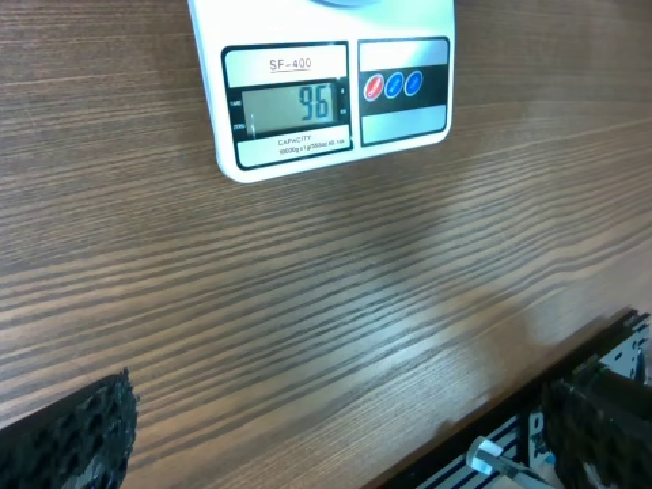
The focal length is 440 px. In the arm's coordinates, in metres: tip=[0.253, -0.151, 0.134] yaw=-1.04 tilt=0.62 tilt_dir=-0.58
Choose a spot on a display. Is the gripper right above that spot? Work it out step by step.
Display: at (287, 107)
Spot straight below the gripper: (187, 263)
Gap right in the image ≈ 0.047 m
Gap up in the image ≈ 0.074 m
Image right, in the arm's axes = (cos(yaw), sin(yaw)) = (cos(-1.04), sin(-1.04)) = (0.506, -0.862)
Image up, in the arm's axes = (-sin(yaw), cos(yaw)) = (0.862, 0.506)
Move = gap right × image right + gap up × image up = 0.047 × (0.506, -0.862) + 0.074 × (0.862, 0.506) = (0.088, -0.003) m
Goal = tip + move = (0.253, -0.151) + (0.088, -0.003) = (0.341, -0.154) m
Distance to move = √(0.088² + (-0.003)²) = 0.088 m
Lined up (within 0.02 m)? 0.088 ≥ 0.02, so no
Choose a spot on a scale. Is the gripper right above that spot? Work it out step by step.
Scale: at (329, 72)
Spot straight below the gripper: (187, 263)
Gap right in the image ≈ 0.069 m
Gap up in the image ≈ 0.093 m
Image right, in the arm's axes = (cos(yaw), sin(yaw)) = (cos(-1.04), sin(-1.04)) = (0.506, -0.862)
Image up, in the arm's axes = (-sin(yaw), cos(yaw)) = (0.862, 0.506)
Move = gap right × image right + gap up × image up = 0.069 × (0.506, -0.862) + 0.093 × (0.862, 0.506) = (0.115, -0.012) m
Goal = tip + move = (0.253, -0.151) + (0.115, -0.012) = (0.368, -0.163) m
Distance to move = √(0.115² + (-0.012)²) = 0.116 m
Lined up (within 0.02 m)? 0.116 ≥ 0.02, so no
